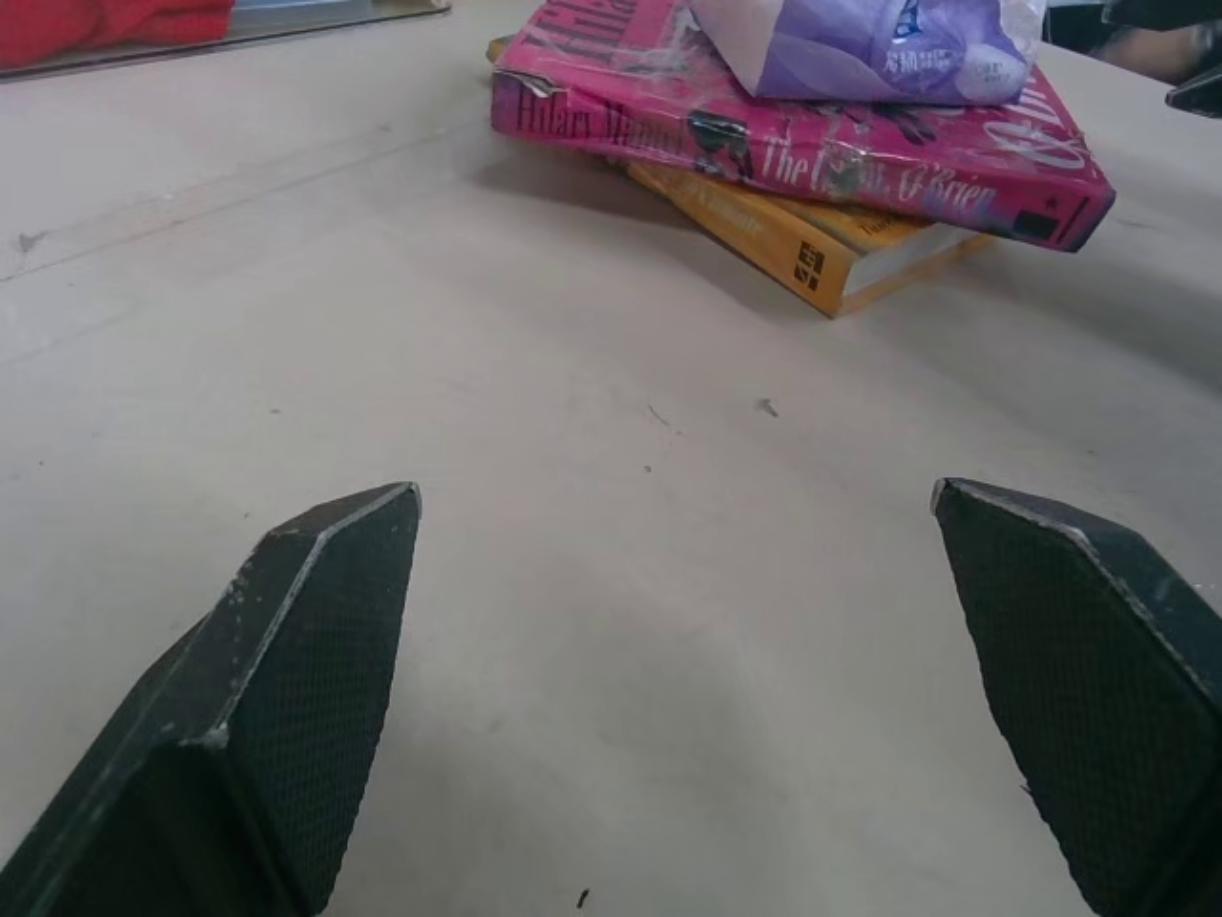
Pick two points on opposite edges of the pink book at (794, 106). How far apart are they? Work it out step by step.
Real size ≈ 23.7 cm
Endpoints: (506, 47), (1101, 169)
Size in the image = sqrt((1101 - 506)^2 + (169 - 47)^2) = 607 px
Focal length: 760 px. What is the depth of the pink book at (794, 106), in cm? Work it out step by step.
Depth = focal length * real size / size in the image = 760 * 23.7 / 607 = 29.7 cm
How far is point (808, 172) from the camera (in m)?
0.283
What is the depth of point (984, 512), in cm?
8.7
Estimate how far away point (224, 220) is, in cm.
28.6
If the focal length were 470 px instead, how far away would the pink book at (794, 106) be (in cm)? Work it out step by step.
Depth = focal length * real size / size in the image = 470 * 23.7 / 607 = 18.4 cm
